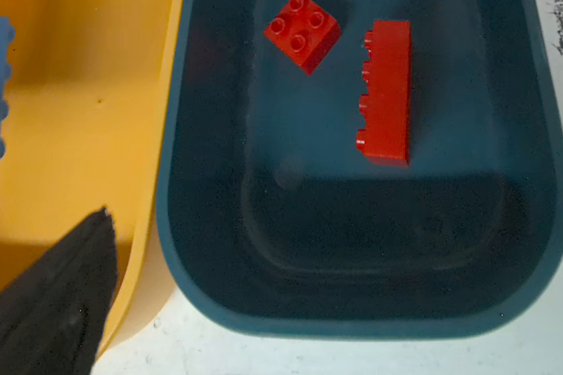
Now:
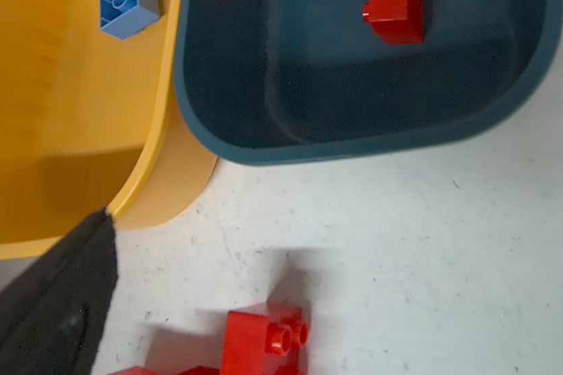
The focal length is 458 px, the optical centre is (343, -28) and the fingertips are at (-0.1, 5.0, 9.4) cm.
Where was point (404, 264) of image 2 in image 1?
out of view
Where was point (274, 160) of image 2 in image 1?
[265, 332]
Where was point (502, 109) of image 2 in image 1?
[512, 310]
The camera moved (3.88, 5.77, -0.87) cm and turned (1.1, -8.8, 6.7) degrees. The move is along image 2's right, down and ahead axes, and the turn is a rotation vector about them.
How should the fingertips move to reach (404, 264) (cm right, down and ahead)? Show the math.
Same point in image 1: out of view, so can't triangulate
Depth: about 19.8 cm
Right of the camera: about 2.6 cm
Down from the camera: about 11.9 cm
From the fingertips = (right, down, depth) - fingertips = (2.6, 11.9, 19.8) - (-0.1, 5.0, 9.4) = (2.7, 6.9, 10.4) cm
Is that point where the fingertips would close? no
